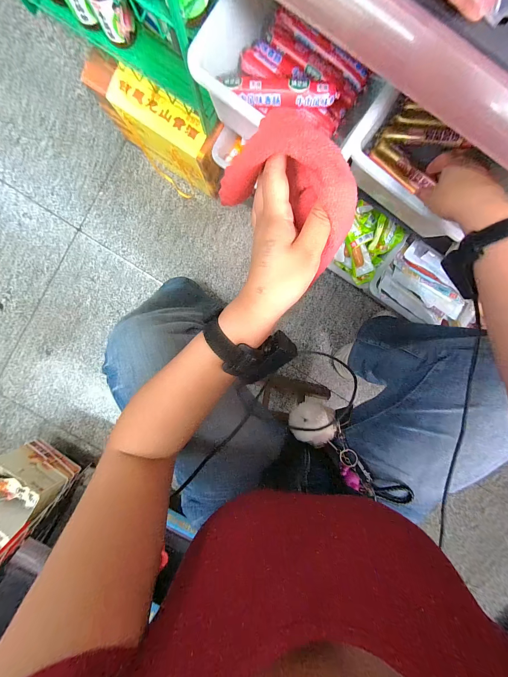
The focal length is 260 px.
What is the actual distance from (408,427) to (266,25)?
0.674 m

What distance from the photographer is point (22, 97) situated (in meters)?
0.745

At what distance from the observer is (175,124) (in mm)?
555

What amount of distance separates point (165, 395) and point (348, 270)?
0.520 meters

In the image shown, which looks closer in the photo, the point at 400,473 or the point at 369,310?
the point at 400,473

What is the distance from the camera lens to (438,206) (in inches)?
13.50

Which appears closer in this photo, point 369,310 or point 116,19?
point 116,19

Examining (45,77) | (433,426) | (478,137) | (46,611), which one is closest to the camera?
(46,611)

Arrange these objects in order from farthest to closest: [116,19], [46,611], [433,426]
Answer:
[116,19], [433,426], [46,611]

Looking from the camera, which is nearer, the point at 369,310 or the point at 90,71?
the point at 90,71

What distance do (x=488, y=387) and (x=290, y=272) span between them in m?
0.348

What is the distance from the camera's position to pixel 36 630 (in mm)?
174

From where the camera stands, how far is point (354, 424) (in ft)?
1.576

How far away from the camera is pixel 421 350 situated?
1.637ft

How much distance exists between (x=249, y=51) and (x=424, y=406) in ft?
2.020

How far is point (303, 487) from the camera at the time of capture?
40.4 centimetres

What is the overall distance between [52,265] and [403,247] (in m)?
0.996

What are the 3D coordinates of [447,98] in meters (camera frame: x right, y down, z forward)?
(0.195, -0.241, 0.260)

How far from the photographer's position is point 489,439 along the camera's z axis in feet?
1.177

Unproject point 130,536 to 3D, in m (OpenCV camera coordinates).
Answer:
(-0.113, 0.181, 0.236)

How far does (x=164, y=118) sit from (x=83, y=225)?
0.429 metres

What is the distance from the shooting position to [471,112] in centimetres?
25.8

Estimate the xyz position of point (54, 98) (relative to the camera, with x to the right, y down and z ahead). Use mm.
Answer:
(-576, -693, 745)
